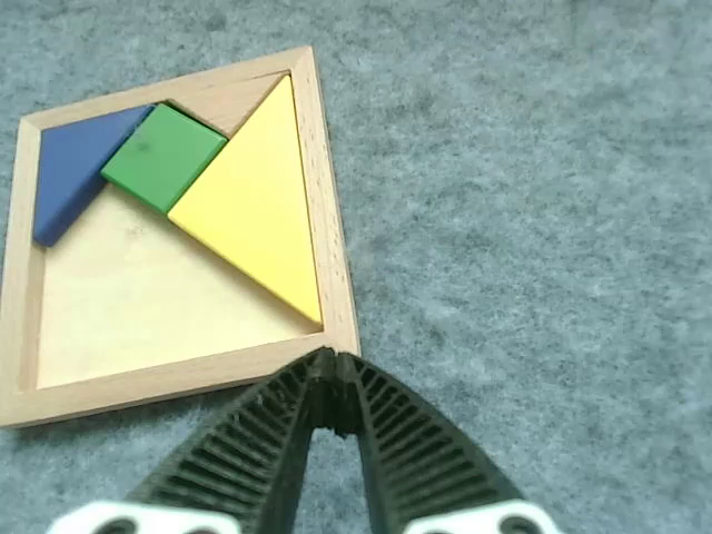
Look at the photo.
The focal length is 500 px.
Question: Mirror the photo across its vertical centre line. From the dark blue triangle located at column 75, row 150, which way is the yellow triangle located at column 243, row 206 now, right or left?
Answer: left

Question: On a mirror-reversed display of this view, which side of the dark blue triangle located at column 75, row 150 would the yellow triangle located at column 243, row 206 show up on, left or right?
Answer: left

Question: A crop window starts centred on the image; to move it farther from the square wooden tray located at column 122, row 316, should it slide left or right?
Answer: right

